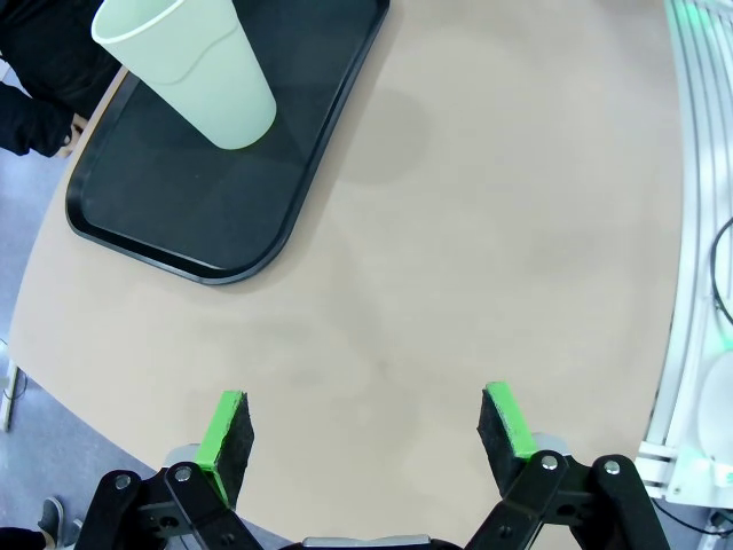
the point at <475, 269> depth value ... 282 mm
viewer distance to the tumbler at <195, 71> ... 224 mm
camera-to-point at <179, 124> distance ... 347 mm
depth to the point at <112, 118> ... 365 mm
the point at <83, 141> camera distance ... 371 mm
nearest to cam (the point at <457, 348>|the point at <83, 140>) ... The point at <457, 348>
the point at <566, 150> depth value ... 290 mm
